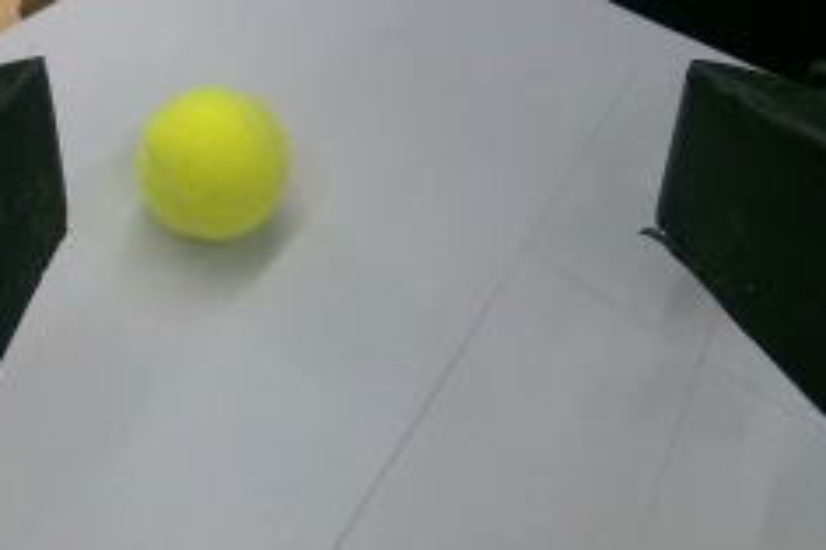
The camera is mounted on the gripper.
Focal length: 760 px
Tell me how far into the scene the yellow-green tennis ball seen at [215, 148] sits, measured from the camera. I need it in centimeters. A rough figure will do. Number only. 31
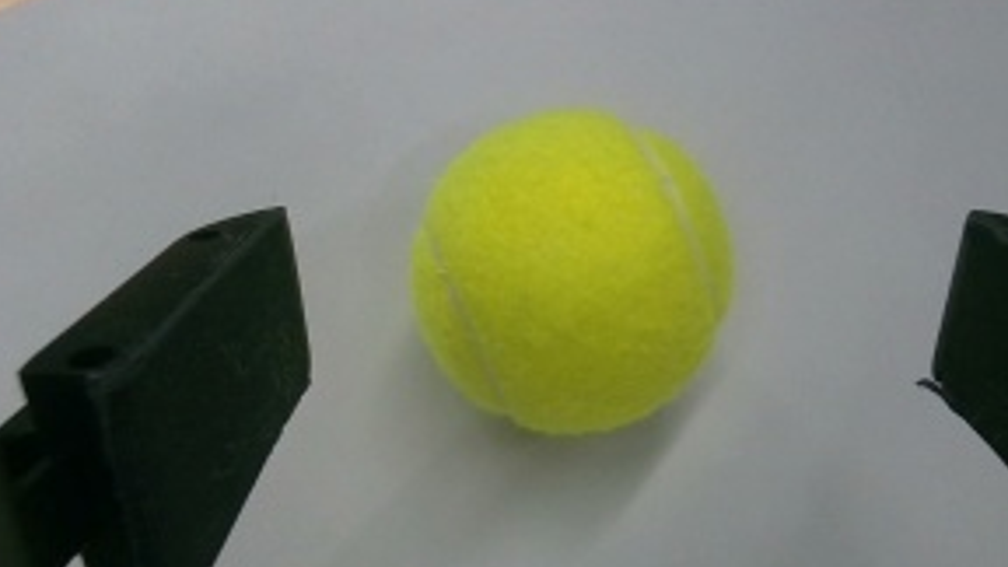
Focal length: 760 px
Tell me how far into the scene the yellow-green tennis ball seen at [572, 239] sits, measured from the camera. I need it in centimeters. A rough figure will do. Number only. 13
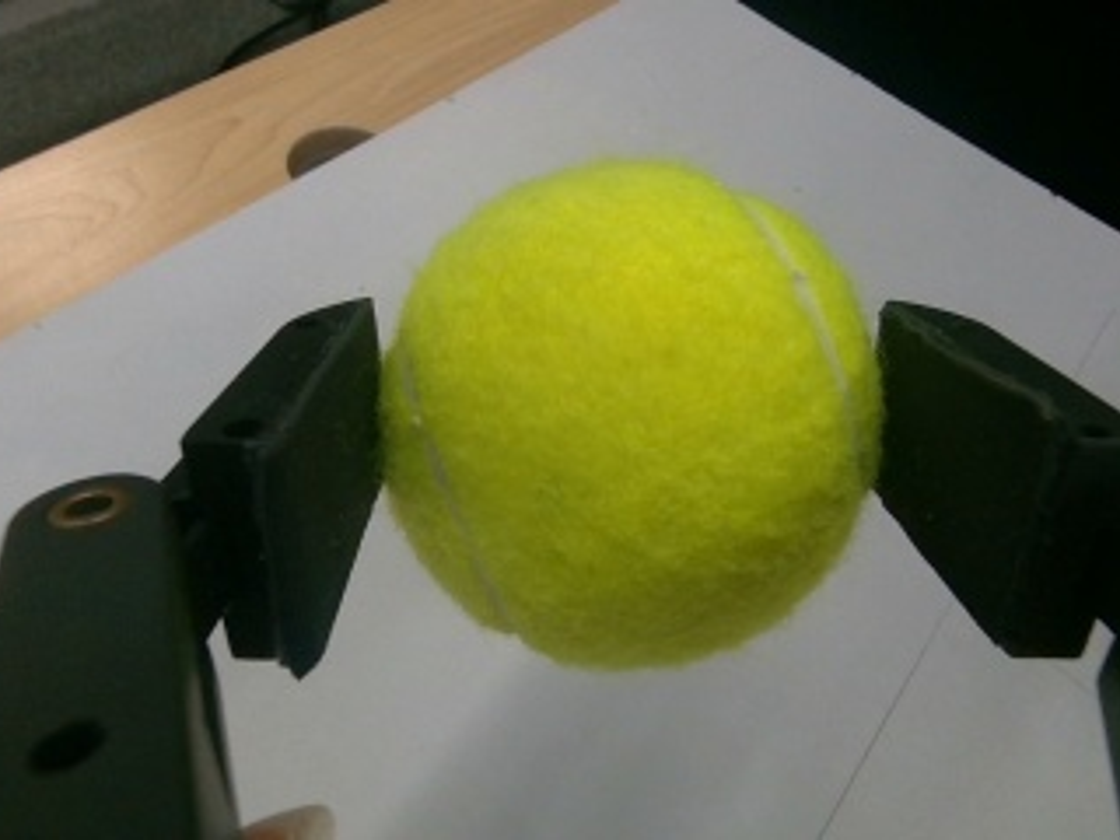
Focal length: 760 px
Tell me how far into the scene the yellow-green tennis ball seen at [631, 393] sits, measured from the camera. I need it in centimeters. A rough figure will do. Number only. 7
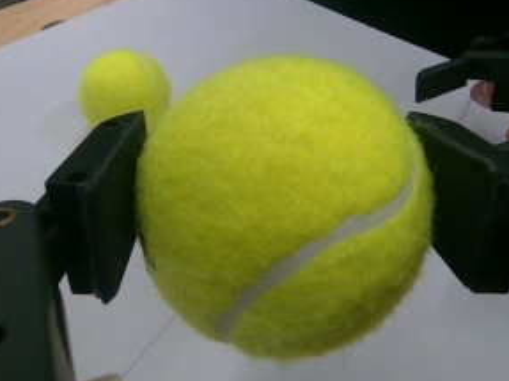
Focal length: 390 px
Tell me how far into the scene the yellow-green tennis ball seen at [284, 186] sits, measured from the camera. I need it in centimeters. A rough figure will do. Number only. 6
